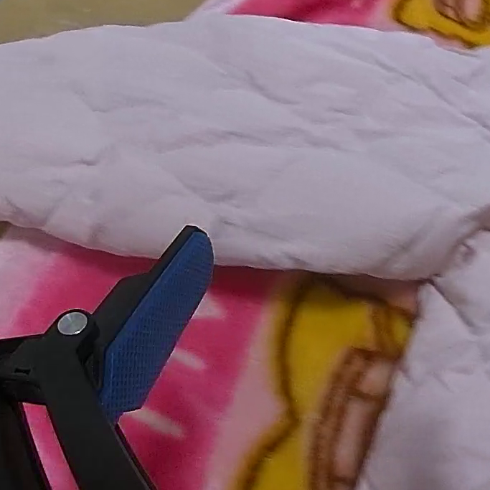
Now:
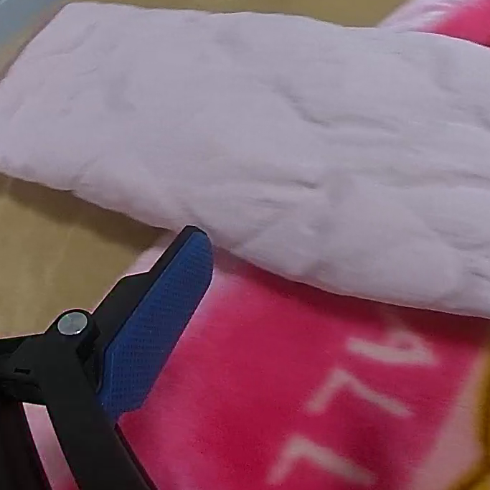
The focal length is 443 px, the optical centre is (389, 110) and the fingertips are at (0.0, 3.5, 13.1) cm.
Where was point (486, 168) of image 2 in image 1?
[246, 126]
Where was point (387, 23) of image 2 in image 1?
[194, 14]
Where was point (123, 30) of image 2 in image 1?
out of view
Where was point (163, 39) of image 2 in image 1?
[1, 67]
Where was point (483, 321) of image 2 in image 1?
[251, 270]
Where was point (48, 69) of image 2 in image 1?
out of view
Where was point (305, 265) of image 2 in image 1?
[88, 231]
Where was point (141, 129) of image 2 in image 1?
out of view
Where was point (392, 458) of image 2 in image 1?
[195, 410]
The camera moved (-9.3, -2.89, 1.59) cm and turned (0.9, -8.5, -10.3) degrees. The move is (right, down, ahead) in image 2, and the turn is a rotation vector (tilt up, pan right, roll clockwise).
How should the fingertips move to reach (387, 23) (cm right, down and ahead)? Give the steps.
Match in image 1: (194, 14)
Lens distortion: too large to triangulate
Estimated depth ~ 34.0 cm
Right of the camera = (x - centre x) * depth / focal length = (387 - 389) * 34.0 / 443 = -0.2 cm
Down from the camera = (y - centre y) * depth / focal length = (23 - 110) * 34.0 / 443 = -6.7 cm
From the fingertips = (right, down, depth) - fingertips = (-0.2, -6.7, 34.0) - (0.0, 3.5, 13.1) = (-0.2, -10.2, 20.9) cm
Would closing now pinch that exact spot? no
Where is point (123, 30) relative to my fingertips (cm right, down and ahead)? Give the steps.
Match in image 1: out of view, so can't triangulate
Estimated depth ~ 25.4 cm
Right of the camera ~ -17.8 cm
Down from the camera ~ -5.3 cm
From the fingertips = (right, down, depth) - fingertips = (-17.8, -5.3, 25.4) - (0.0, 3.5, 13.1) = (-17.8, -8.8, 12.3) cm
Would closing now pinch that exact spot? no
